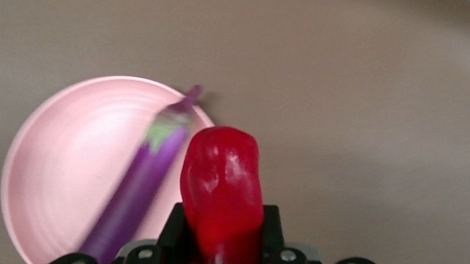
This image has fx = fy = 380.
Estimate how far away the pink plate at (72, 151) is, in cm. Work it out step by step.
Real size ≈ 16.9 cm
Edge pixels: (13, 240), (126, 77)
Size in the image = √((126 − 13)² + (240 − 77)²) = 198 px
Distance = focal length × real size / size in the image = 380 × 16.9 / 198 = 32.4 cm
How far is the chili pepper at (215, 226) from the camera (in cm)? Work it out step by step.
Real size ≈ 2.6 cm
Edge pixels: (190, 226), (261, 228)
Size in the image = √((261 − 190)² + (228 − 226)²) = 71 px
Distance = focal length × real size / size in the image = 380 × 2.6 / 71 = 13.9 cm
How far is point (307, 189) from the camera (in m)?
0.38
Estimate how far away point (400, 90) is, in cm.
39.6
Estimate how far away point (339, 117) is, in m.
0.39
